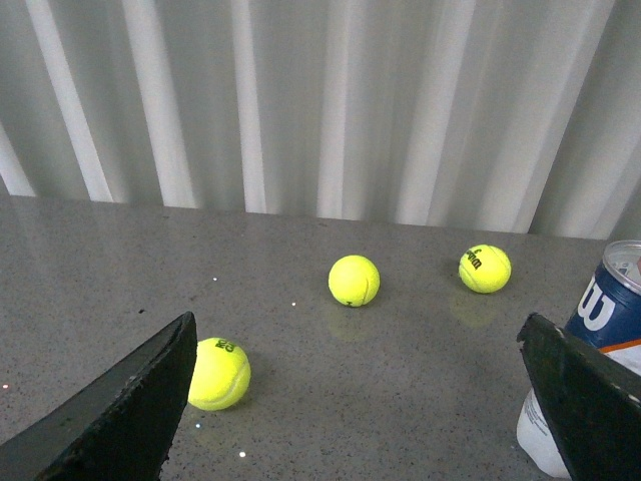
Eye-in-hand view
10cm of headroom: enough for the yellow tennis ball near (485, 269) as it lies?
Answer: Yes.
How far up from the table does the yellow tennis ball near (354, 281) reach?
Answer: Roughly 6.1cm.
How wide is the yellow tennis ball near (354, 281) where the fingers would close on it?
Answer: Roughly 6.5cm.
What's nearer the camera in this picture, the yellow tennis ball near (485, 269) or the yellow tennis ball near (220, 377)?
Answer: The yellow tennis ball near (220, 377).
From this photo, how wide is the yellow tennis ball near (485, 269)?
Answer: Roughly 6.6cm.
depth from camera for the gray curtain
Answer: Roughly 64.9cm.
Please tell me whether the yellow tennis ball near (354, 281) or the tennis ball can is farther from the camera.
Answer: The yellow tennis ball.
